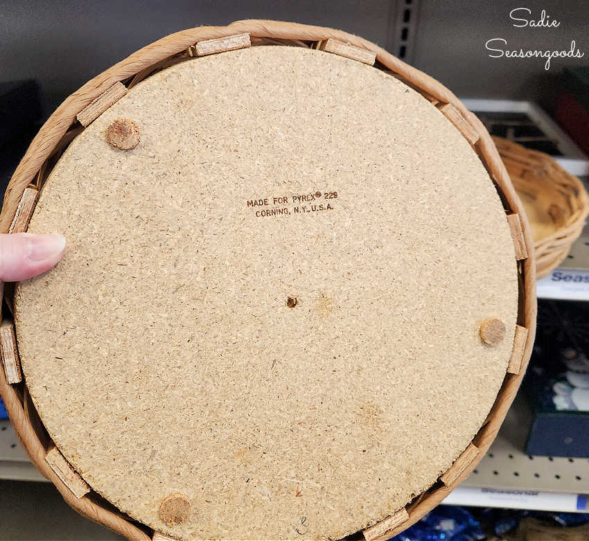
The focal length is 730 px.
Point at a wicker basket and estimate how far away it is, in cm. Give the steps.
Position in the image: (546, 201)
Edge pixels: (515, 143), (565, 256)
Size in the image = √((565 - 515)² + (256 - 143)²) = 124 px
Real size ≈ 15.0 cm
Depth = focal length · real size / size in the image = 730 · 15.0 / 124 = 88.3 cm
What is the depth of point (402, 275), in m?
0.682
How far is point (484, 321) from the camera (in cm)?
69.5
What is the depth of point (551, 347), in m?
0.986
